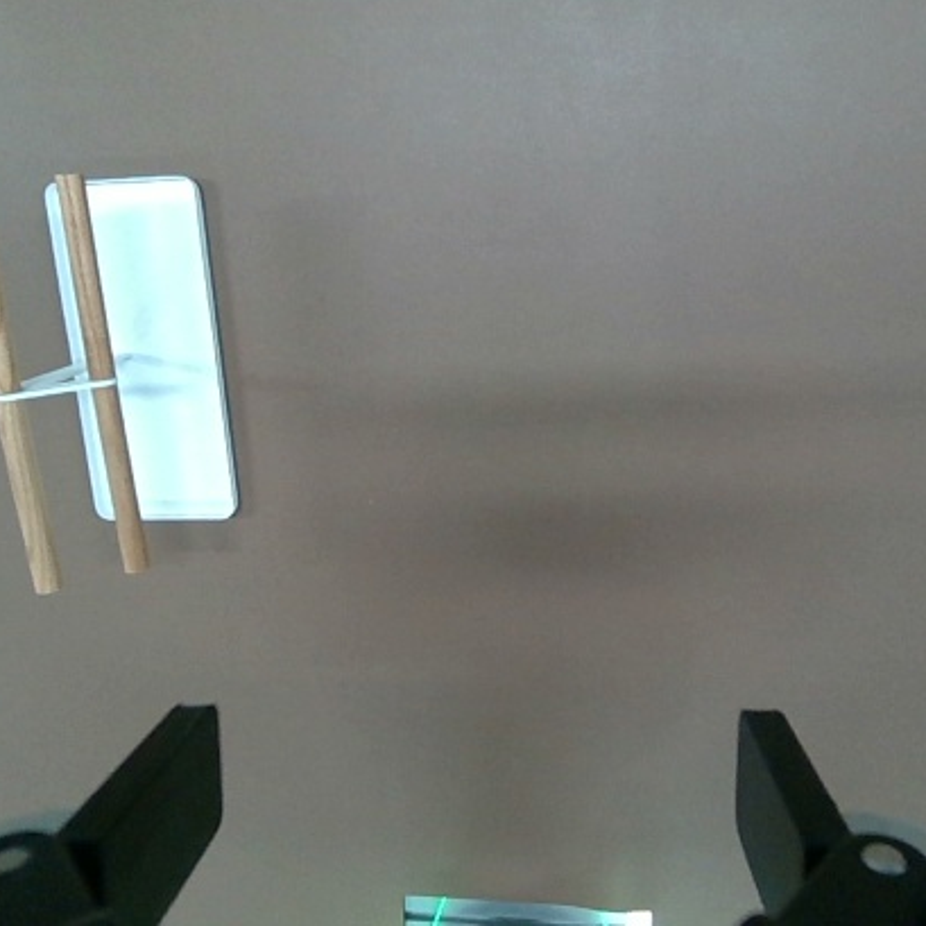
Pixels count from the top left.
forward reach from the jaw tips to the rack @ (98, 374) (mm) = 353
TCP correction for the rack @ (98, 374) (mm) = left 249; up 42
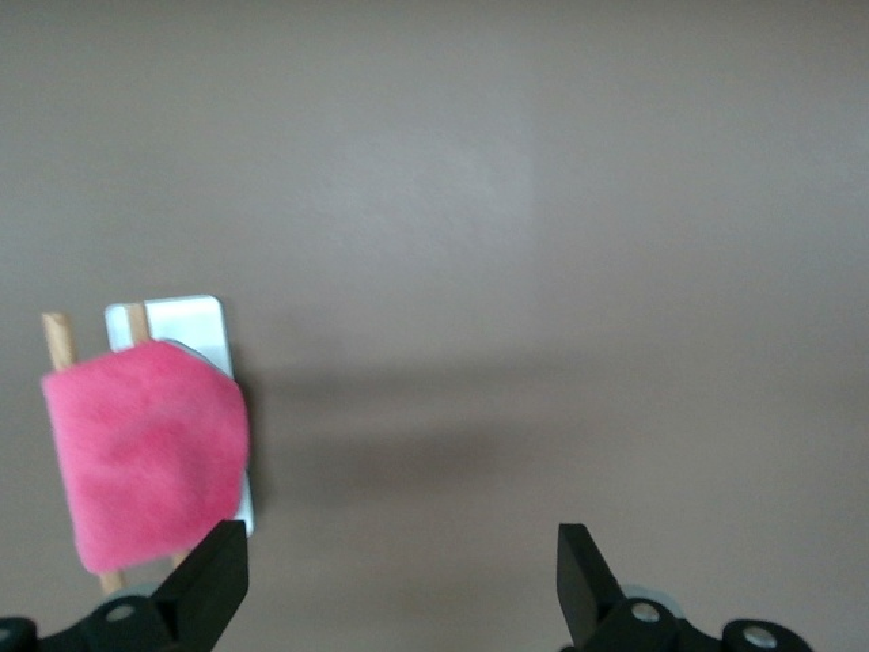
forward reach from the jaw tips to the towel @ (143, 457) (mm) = 233
